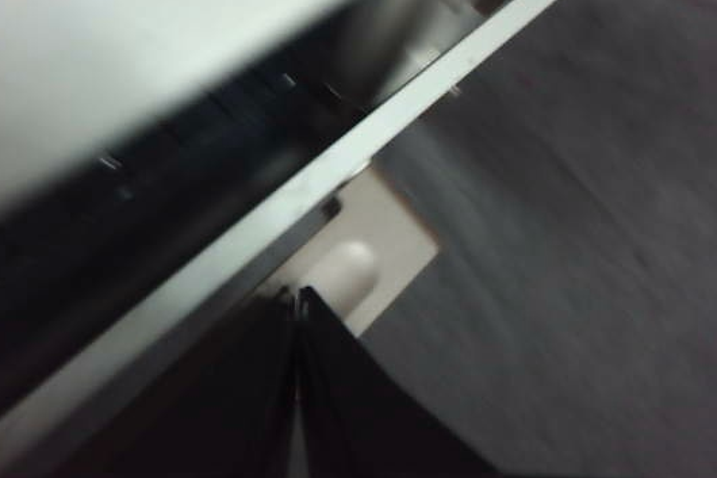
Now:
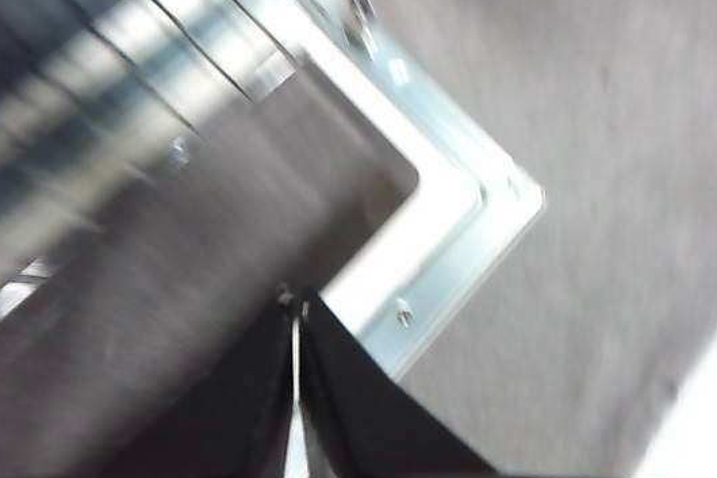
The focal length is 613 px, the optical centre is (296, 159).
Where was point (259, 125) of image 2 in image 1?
hidden
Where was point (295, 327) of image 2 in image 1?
on the gripper
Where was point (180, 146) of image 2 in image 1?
hidden
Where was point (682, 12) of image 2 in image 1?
out of view
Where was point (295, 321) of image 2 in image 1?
on the gripper
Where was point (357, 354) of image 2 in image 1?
on the gripper
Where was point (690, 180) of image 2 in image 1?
out of view
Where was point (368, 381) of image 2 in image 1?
on the gripper
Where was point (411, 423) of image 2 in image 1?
on the gripper
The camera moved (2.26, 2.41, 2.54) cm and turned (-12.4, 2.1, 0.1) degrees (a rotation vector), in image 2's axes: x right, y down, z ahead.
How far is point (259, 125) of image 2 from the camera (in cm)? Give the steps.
Match in image 1: hidden, so can't triangulate
Depth by eye ≈ 29.8 cm
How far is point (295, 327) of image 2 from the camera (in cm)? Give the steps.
Match in image 1: it moves with the camera, so can't triangulate
Depth by eye ≈ 11.3 cm
